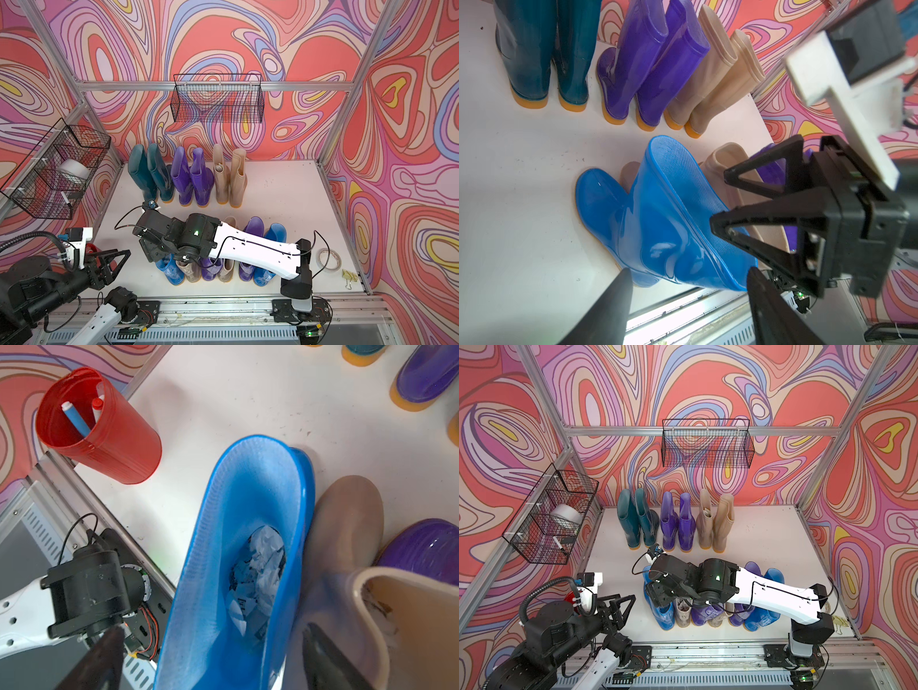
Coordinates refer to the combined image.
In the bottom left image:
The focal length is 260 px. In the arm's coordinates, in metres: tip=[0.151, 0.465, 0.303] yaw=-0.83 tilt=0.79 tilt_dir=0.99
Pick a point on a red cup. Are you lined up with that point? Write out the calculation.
Red cup: at (99, 436)
Going straight down, the gripper lands at: (265, 593)
Error right in the image: about -0.181 m
Error up in the image: about 0.168 m
Image right, in the arm's axes = (cos(yaw), sin(yaw)) = (cos(-0.83), sin(-0.83)) = (0.675, -0.738)
Image up, in the arm's axes = (-sin(yaw), cos(yaw)) = (0.738, 0.675)
Move = error right * image right + error up * image up = -0.181 * (0.675, -0.738) + 0.168 * (0.738, 0.675) = (0.002, 0.247) m
New position = tip + move = (0.151, 0.465) + (0.002, 0.247) = (0.153, 0.712) m
Length of the move = sqrt(0.002^2 + 0.247^2) = 0.247 m
Lined up (within 0.02 m)? 0.247 >= 0.02, so no
